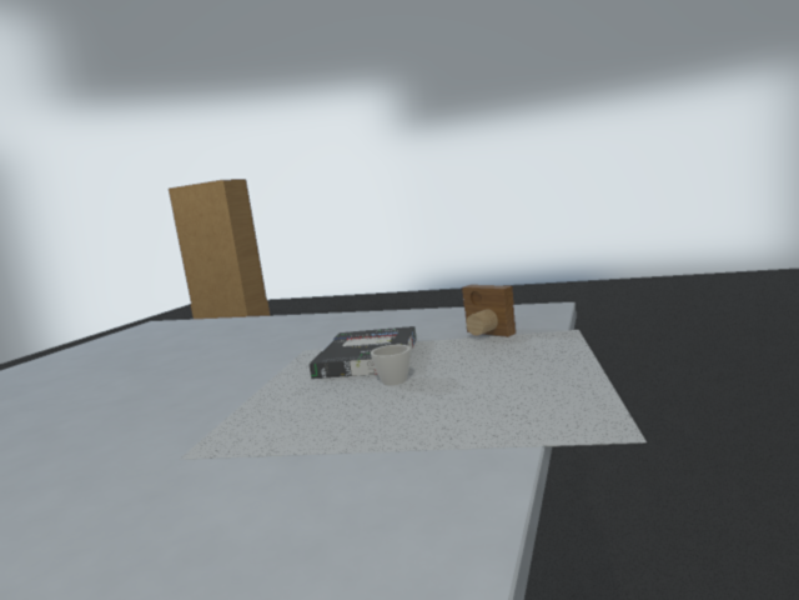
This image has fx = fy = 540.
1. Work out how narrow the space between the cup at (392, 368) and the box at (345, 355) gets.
0.8 cm
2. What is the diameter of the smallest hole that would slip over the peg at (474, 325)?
3.2 cm
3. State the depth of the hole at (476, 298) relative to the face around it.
0.6 cm
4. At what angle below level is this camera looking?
11 degrees
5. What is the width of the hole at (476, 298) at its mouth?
2.3 cm
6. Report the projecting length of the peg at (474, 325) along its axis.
3.6 cm
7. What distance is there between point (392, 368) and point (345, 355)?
11.0 cm
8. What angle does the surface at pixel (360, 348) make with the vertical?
90 degrees
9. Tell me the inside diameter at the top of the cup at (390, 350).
4.3 cm
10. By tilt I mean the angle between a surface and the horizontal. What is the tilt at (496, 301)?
90 degrees
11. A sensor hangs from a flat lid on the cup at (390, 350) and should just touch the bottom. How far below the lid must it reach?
3.7 cm
